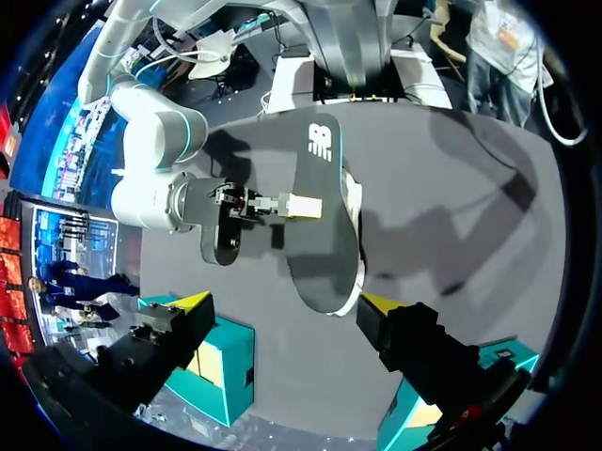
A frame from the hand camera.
From where this photo was taken, how far away is point (249, 270)?
[a] 33.3 inches
[b] 11.0 inches
[c] 19.2 inches
[d] 57.9 inches
c
From where this photo was taken, how far away is point (175, 178)?
[a] 5.8 inches
[b] 16.3 inches
[c] 9.7 inches
c
From where this photo was taken, how far away is point (185, 282)?
[a] 22.1 inches
[b] 36.5 inches
a
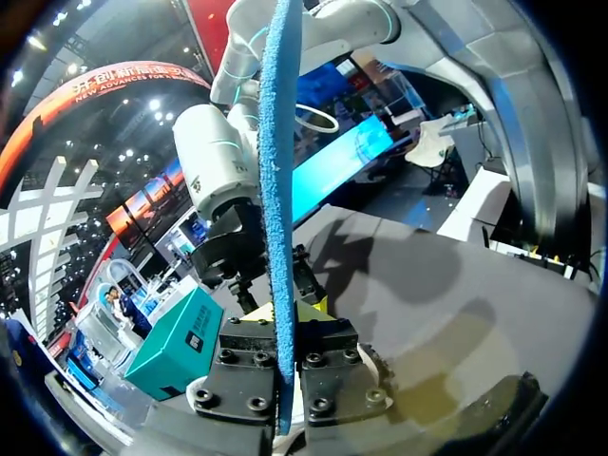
From where this photo was taken, how far away is point (232, 208)?
[a] 9.0 inches
[b] 14.2 inches
a
From where this photo was taken, how far away is point (165, 230)?
[a] 846.4 inches
[b] 177.5 inches
[c] 1848.1 inches
[d] 387.6 inches
b
From where this photo was taken, how far away is point (160, 280)?
[a] 172.5 inches
[b] 99.2 inches
[c] 57.0 inches
[d] 299.9 inches
a
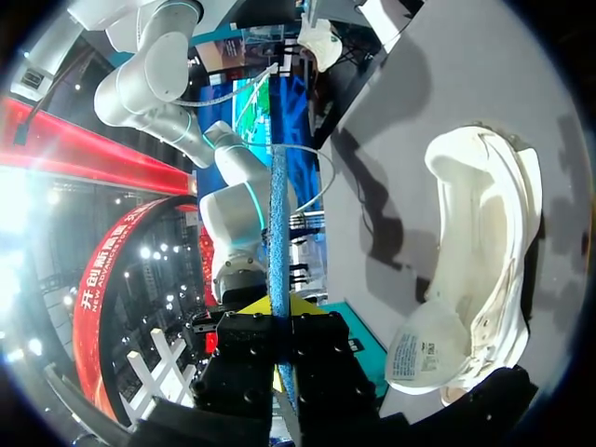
From where this photo was taken, how far away is point (331, 228)?
[a] 98.2 inches
[b] 55.7 inches
[c] 31.6 inches
[d] 18.0 inches
c
From where this photo was taken, how far away is point (137, 311)?
[a] 212.0 inches
[b] 124.8 inches
[c] 360.0 inches
b
From where this photo was taken, how far away is point (236, 291)?
[a] 4.8 inches
[b] 7.7 inches
b
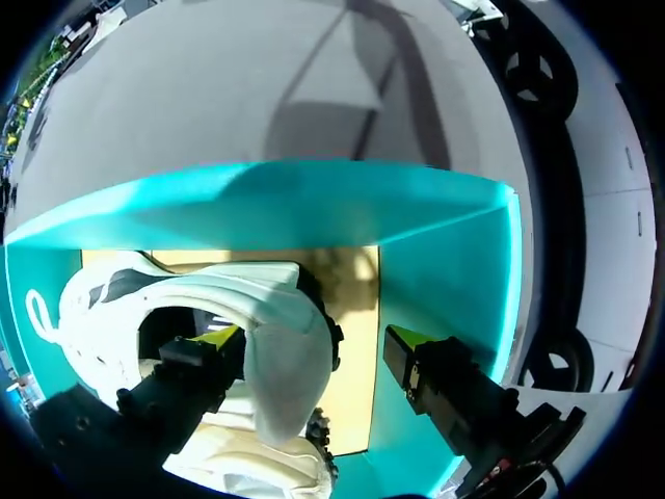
From where this photo was taken, how far away is point (223, 326)?
[a] 10.4 inches
[b] 2.5 inches
[c] 1.2 inches
[d] 5.1 inches
d
From where this photo was taken, how far away is point (408, 82)?
[a] 7.8 inches
[b] 15.2 inches
[c] 29.6 inches
[d] 57.7 inches
a
From where this photo was taken, how far away is point (222, 72)?
[a] 3.7 inches
[b] 6.8 inches
b
